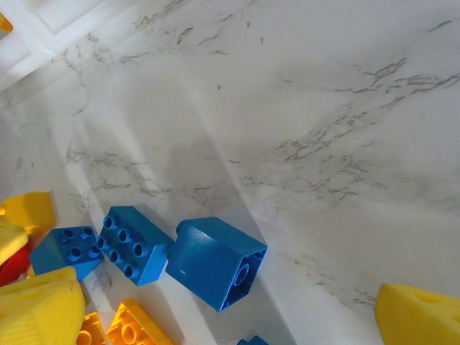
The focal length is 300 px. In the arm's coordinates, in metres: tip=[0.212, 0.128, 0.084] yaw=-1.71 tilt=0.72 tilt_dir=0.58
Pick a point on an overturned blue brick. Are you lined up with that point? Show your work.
Overturned blue brick: at (215, 261)
Going straight down, the gripper lands at: (300, 262)
Error right in the picture ≈ -0.032 m
Error up in the picture ≈ 0.003 m
Picture right, in the arm's axes = (cos(yaw), sin(yaw)) = (cos(-1.71), sin(-1.71)) = (-0.139, -0.990)
Picture up, in the arm's axes = (-sin(yaw), cos(yaw)) = (0.990, -0.139)
Move = error right × picture right + error up × picture up = -0.032 × (-0.139, -0.990) + 0.003 × (0.990, -0.139) = (0.007, 0.031) m
New position = tip + move = (0.212, 0.128) + (0.007, 0.031) = (0.219, 0.159) m
Length of the move = √(0.007² + 0.031²) = 0.032 m
Lined up (within 0.02 m)? 0.032 ≥ 0.02, so no
